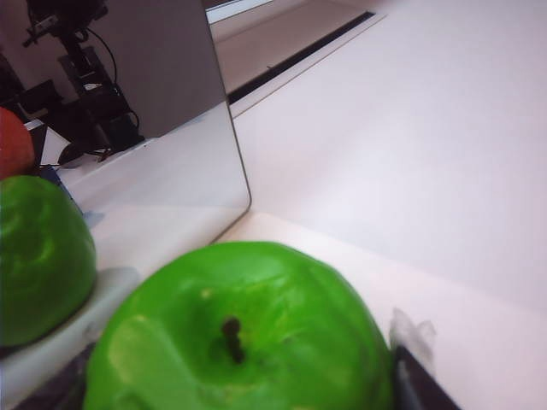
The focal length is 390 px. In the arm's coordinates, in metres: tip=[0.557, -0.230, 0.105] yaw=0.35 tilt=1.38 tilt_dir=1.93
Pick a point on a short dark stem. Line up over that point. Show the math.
Short dark stem: pixel (231, 327)
Where the gripper would land: (242, 361)
Error right in the image ≈ -0.002 m
Error up in the image ≈ 0.003 m
Image right, in the arm's axes = (cos(yaw), sin(yaw)) = (cos(0.35), sin(0.35)) = (0.939, 0.343)
Image up, in the arm's axes = (-sin(yaw), cos(yaw)) = (-0.343, 0.939)
Move = error right × image right + error up × image up = -0.002 × (0.939, 0.343) + 0.003 × (-0.343, 0.939) = (-0.003, 0.002) m
Target = tip + move = (0.557, -0.230) + (-0.003, 0.002) = (0.554, -0.228) m
Distance to move = √((-0.003)² + 0.002²) = 0.004 m
Already lined up (within 0.02 m)? 0.004 < 0.02, so yes
